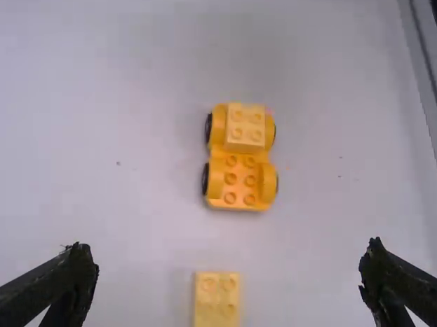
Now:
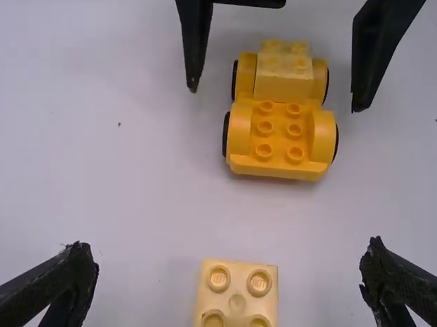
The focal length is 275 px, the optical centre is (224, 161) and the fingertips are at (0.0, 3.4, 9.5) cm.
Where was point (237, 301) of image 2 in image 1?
[219, 296]
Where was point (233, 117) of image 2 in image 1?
[212, 171]
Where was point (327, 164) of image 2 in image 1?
[270, 204]
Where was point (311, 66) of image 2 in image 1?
[264, 132]
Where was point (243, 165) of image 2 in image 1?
[217, 206]
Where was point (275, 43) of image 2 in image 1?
[240, 114]
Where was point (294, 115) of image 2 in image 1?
[250, 167]
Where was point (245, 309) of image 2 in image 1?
[223, 299]
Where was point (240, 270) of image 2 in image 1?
[220, 278]
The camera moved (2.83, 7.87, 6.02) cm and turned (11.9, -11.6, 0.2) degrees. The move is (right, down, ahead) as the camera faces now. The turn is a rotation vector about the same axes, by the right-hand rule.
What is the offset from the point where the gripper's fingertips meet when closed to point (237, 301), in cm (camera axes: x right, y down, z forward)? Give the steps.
Same point in image 1: (219, 296)
Lens distortion: small
With the camera's turn undone = (219, 296) rotated by (-11.9, 11.6, -0.2) degrees = (279, 380)
Shift in y = 380 − 301 = 79 px
Pixels from centre = 380 − 161 = 219 px
Depth = (focal length × move down − pixels from centre × move ahead) / shift = (275 × 7.87 − 219 × 6.02) / 79 = (2164.25 − 1318.38) / 79 = 845.87 / 79 = 10.7 cm
Right of the camera = (x − centre x) × depth / focal length = (237 − 224) × 10.7 / 275 = 0.5 cm
Down from the camera = (y − centre y) × depth / focal length = (301 − 161) × 10.7 / 275 = 5.4 cm
From the fingertips = (right, down, depth) − fingertips = (0.5, 5.4, 10.7) − (0.0, 3.4, 9.5) = (0.5, 2.0, 1.2) cm
If I closed now, would that point be between the fingertips? no
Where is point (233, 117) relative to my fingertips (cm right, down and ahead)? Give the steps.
Same point in image 1: (212, 171)
Lens distortion: small
With the camera's turn undone = (212, 171) rotated by (-11.9, 11.6, -0.2) degrees = (269, 230)
Shift in y = 230 − 117 = 113 px
Pixels from centre = 230 − 161 = 69 px
Depth = (focal length × move down − pixels from centre × move ahead) / shift = (275 × 7.87 − 69 × 6.02) / 113 = (2164.25 − 415.38) / 113 = 1748.87 / 113 = 15.5 cm
Right of the camera = (x − centre x) × depth / focal length = (233 − 224) × 15.5 / 275 = 0.5 cm
Down from the camera = (y − centre y) × depth / focal length = (117 − 161) × 15.5 / 275 = -2.5 cm
From the fingertips = (right, down, depth) − fingertips = (0.5, -2.5, 15.5) − (0.0, 3.4, 9.5) = (0.5, -5.9, 6.0) cm
If I closed now, would that point be between the fingertips? no
